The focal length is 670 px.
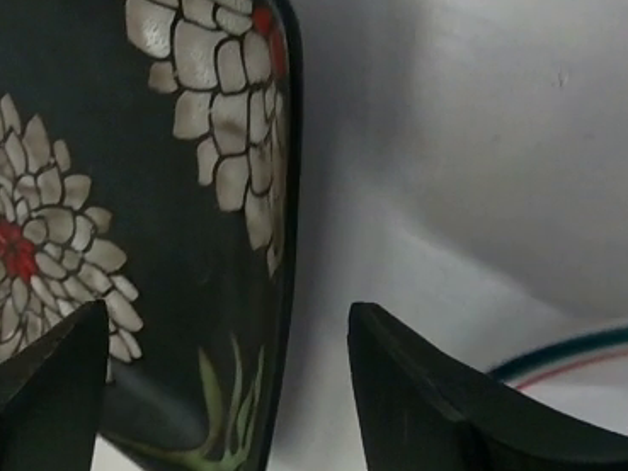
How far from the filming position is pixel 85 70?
18.1 centimetres

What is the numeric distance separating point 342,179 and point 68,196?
0.102 meters

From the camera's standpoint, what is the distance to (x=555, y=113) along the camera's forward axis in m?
0.137

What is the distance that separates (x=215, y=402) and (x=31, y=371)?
12.7 centimetres

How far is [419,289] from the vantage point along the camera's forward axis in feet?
0.574

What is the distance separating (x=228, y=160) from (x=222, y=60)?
0.088ft

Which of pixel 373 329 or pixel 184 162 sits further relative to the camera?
pixel 184 162

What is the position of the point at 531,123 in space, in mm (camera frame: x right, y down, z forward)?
(44, -23, 140)

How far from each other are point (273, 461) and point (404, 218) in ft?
0.401

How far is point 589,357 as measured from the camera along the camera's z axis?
0.482 feet

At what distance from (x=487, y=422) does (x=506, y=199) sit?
0.077m

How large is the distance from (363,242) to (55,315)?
144 millimetres

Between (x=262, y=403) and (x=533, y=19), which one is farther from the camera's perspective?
(x=262, y=403)

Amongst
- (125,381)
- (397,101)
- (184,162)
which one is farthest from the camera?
(125,381)

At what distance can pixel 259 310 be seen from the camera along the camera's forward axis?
183 millimetres

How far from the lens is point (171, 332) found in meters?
0.220

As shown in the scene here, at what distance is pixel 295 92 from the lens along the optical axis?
136 mm

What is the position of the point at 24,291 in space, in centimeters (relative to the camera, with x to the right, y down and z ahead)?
(-11.8, 2.3, 26.2)

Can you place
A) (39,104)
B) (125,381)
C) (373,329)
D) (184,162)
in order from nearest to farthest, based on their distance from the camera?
(373,329)
(184,162)
(39,104)
(125,381)

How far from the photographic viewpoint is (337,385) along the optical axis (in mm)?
208

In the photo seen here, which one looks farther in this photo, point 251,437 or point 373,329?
point 251,437

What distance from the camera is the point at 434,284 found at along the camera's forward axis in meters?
0.172

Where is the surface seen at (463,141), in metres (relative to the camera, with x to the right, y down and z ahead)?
(0.032, -0.020, 0.150)
